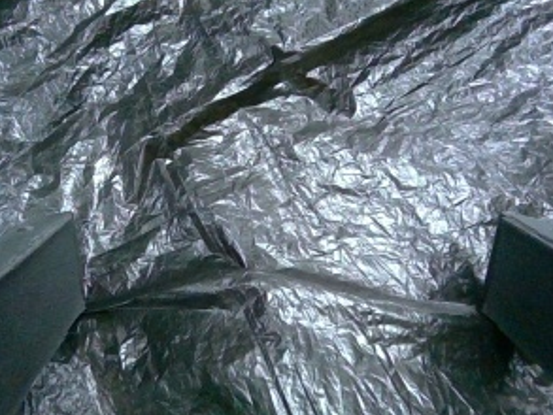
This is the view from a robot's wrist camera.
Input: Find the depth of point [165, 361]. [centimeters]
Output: about 9.0 centimeters
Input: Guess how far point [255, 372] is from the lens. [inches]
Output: about 3.5 inches
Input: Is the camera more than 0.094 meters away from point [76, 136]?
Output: yes
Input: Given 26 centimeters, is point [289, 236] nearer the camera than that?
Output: yes
